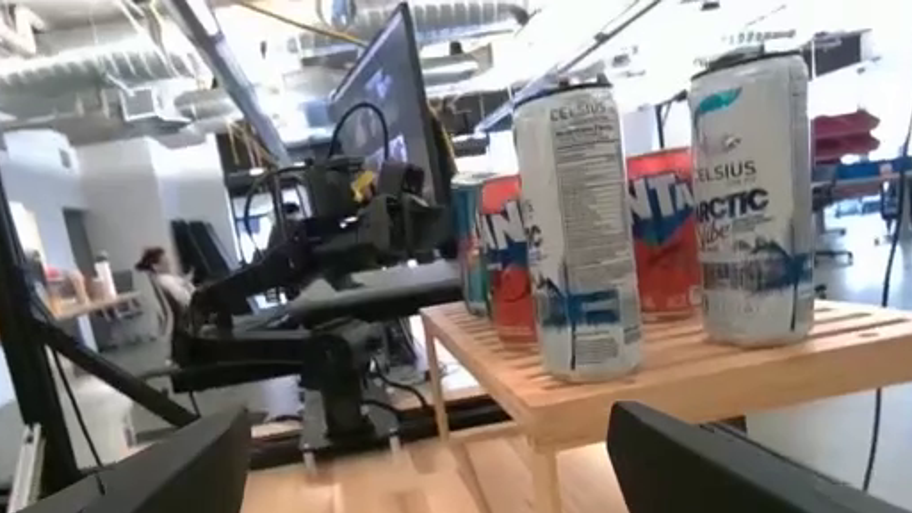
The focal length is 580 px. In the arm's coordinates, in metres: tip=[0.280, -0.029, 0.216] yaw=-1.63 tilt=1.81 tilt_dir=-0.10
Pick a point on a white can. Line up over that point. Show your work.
White can: pixel (567, 123)
Where the gripper would land: below the picture
Error right in the picture ≈ 0.097 m
Error up in the picture ≈ 0.198 m
Picture right, in the arm's axes = (cos(yaw), sin(yaw)) = (cos(-1.63), sin(-1.63)) = (-0.059, -0.998)
Picture up, in the arm's axes = (-sin(yaw), cos(yaw)) = (0.998, -0.059)
Move = error right × picture right + error up × picture up = 0.097 × (-0.059, -0.998) + 0.198 × (0.998, -0.059) = (0.192, -0.108) m
Goal = tip + move = (0.280, -0.029) + (0.192, -0.108) = (0.472, -0.137) m
Length of the move = √(0.192² + (-0.108)²) = 0.220 m
Lined up to begin with (within 0.02 m)? 0.220 ≥ 0.02, so no
